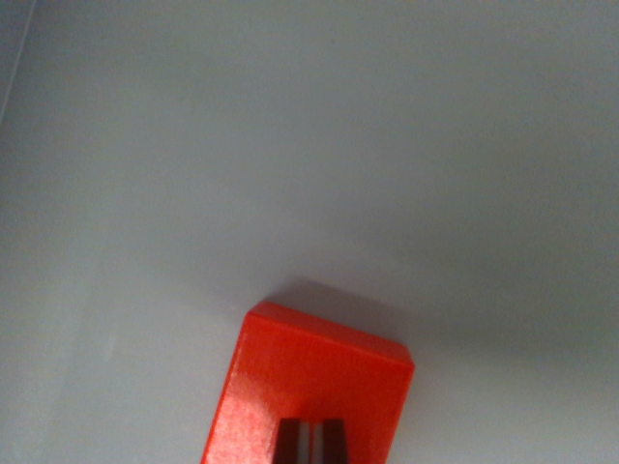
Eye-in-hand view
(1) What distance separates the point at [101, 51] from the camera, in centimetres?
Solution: 16.6 centimetres.
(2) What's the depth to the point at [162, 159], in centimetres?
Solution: It's roughly 16.7 centimetres from the lens.
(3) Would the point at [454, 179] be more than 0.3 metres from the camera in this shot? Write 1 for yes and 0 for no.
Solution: 0
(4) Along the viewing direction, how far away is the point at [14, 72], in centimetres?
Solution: Roughly 16.8 centimetres.
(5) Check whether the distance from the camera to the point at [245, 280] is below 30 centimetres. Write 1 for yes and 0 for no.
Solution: 1
